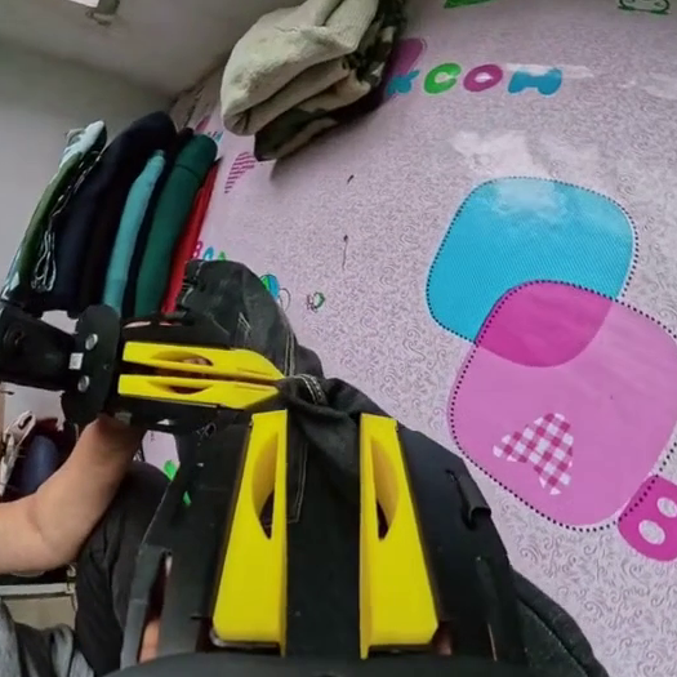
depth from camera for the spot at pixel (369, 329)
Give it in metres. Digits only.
0.375
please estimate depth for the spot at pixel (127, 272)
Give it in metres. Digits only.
0.662
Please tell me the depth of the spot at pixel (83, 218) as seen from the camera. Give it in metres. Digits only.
0.581
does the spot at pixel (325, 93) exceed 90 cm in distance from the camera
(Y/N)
N.
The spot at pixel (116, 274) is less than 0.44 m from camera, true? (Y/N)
N.
